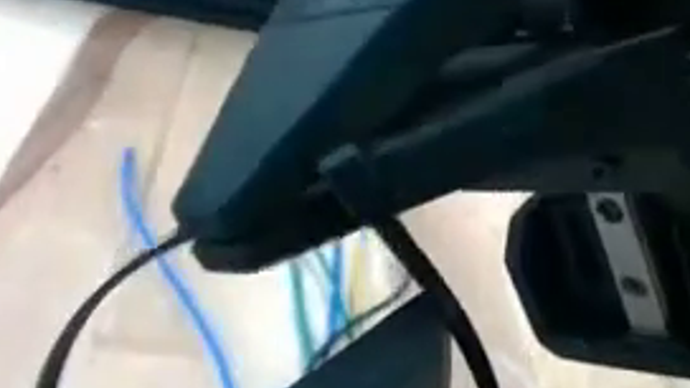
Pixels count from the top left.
(1) Estimate the real-world distance between point (475, 138) and point (465, 239).
Solution: 22.6 cm
(2) If I'm looking through this camera, how far away is point (267, 308)?
Solution: 28.7 cm
(3) Report the depth value at point (457, 368).
Solution: 27.5 cm
(4) From where this photo was taken, how far away is point (244, 36)?
Solution: 46.8 cm
(5) How far into the scene is point (475, 138), counting from the camera?
Solution: 11.9 cm
(6) Quick one: depth of point (681, 247)?
Solution: 16.1 cm
(7) I want to know how far point (267, 308) is from point (681, 247).
Solution: 16.0 cm
